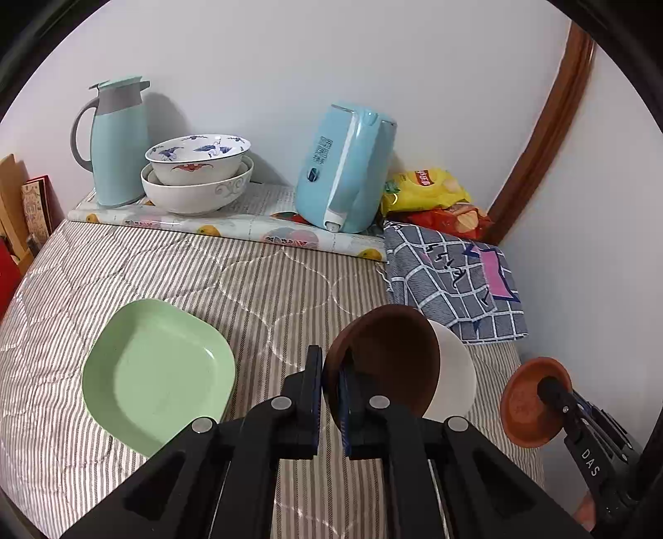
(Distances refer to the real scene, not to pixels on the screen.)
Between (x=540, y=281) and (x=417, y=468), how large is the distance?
1.947 feet

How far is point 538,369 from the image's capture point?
0.136m

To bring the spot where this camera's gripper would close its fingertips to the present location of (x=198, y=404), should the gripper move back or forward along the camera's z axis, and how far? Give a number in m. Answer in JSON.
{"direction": "forward", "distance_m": 0.065}

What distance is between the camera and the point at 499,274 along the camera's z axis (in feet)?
1.241

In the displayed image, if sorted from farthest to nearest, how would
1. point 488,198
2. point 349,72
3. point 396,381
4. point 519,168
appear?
point 488,198
point 519,168
point 349,72
point 396,381

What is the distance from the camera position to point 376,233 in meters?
0.434

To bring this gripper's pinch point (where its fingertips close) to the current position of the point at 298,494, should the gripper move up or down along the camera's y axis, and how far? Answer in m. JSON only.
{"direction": "down", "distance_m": 0.152}

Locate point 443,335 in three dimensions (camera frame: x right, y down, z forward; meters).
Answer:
(0.133, 0.054, 0.268)

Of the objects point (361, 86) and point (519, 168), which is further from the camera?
point (519, 168)

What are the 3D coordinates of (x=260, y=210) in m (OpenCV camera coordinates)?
(-0.117, -0.135, 0.417)

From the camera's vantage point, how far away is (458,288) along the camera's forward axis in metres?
0.354

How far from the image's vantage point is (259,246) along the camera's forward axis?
35.8 cm

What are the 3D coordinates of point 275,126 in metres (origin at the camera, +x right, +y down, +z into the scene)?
(-0.097, -0.302, 0.400)

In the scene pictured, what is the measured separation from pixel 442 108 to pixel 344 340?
50.9cm

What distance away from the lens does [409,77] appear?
329 mm

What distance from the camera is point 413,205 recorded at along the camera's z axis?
1.390 feet

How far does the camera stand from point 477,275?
0.368 metres

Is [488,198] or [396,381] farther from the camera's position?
[488,198]

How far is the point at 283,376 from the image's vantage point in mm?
250

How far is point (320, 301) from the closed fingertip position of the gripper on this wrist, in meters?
0.196

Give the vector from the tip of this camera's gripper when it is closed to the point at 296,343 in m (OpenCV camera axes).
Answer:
(-0.034, 0.026, 0.148)

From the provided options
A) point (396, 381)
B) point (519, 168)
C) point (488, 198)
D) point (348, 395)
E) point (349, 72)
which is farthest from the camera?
point (488, 198)

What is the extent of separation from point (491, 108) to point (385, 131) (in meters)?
0.311

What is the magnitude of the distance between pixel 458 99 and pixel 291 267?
1.522ft

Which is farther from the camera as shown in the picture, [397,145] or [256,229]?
[397,145]

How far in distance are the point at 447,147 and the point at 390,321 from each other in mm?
496

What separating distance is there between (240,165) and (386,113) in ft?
0.940
